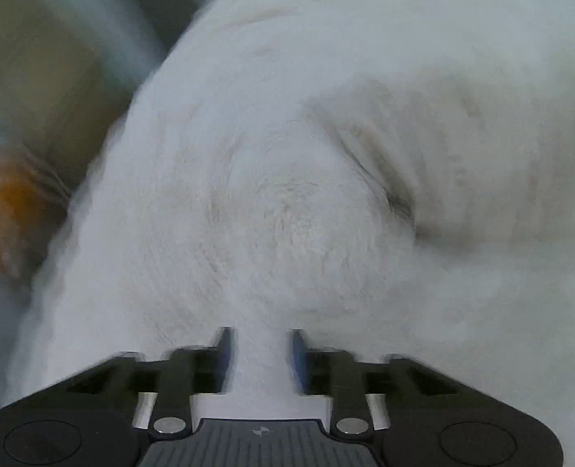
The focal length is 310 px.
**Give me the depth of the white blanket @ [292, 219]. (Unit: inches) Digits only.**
9.6

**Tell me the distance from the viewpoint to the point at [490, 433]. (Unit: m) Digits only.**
0.048

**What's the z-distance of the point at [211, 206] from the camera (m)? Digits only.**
0.275

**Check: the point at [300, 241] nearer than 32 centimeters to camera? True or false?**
true

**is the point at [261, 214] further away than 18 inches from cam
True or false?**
false

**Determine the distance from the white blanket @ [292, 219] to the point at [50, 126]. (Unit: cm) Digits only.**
77.1

